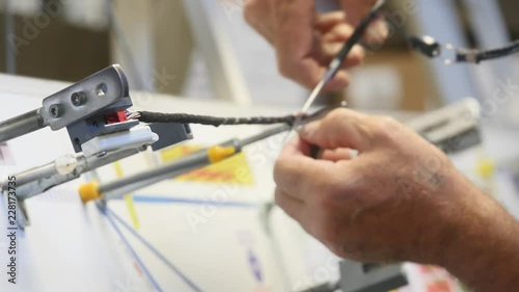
1. Next: overall length of the white electrical connector @ <119, 140>.
A) 0.5in B) 2.4in C) 1.1in D) 0.2in
B
2. How wide does the hand have to open to take the black braided cable @ <212, 120> in inches?
0.2in.
3. I'd like the distance from the camera to the black braided cable @ <212, 120>.
A) 38.7in B) 19.3in C) 77.5in D) 9.7in
A
